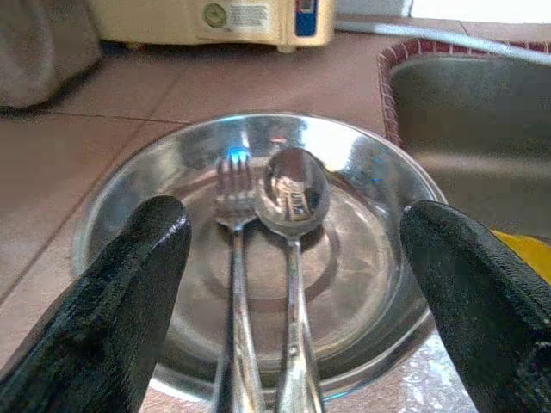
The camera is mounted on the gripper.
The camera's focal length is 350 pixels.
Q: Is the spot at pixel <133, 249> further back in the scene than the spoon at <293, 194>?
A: No.
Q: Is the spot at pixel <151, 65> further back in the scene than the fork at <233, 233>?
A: Yes.
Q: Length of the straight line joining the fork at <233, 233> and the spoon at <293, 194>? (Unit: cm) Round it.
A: 4 cm.
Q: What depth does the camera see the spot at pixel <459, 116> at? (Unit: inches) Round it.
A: 16 in.
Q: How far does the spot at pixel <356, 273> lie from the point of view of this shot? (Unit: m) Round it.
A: 0.17 m.
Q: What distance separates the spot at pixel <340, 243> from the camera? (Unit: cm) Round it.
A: 18 cm.
